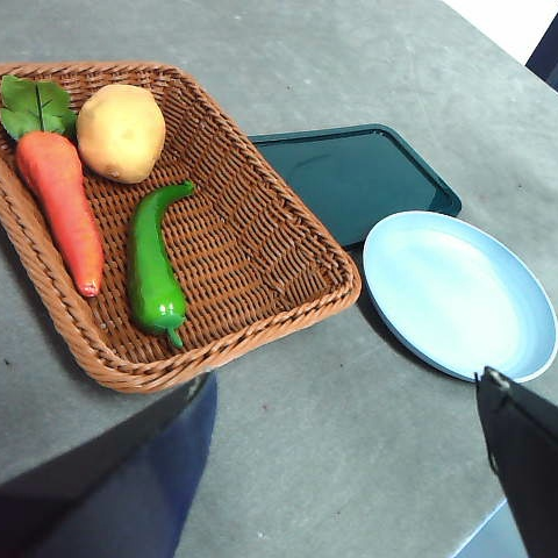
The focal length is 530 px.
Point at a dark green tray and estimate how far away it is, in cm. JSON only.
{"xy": [357, 174], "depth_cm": 58.7}
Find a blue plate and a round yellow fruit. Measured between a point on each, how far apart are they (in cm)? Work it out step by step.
Blue plate: pixel (455, 295), depth ≈ 51.6 cm
Round yellow fruit: pixel (120, 121), depth ≈ 39.6 cm
Offset in the image plane ≈ 30.5 cm
Depth offset = 51.6 − 39.6 = 12.0 cm
Distance = √(offset in the image plane² + depth offset²) = √(30.5² + 12.0²) = 32.8 cm
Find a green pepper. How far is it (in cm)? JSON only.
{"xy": [156, 293], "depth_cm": 34.3}
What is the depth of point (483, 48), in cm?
104.1
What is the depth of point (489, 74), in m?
0.957
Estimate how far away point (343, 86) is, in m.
0.718
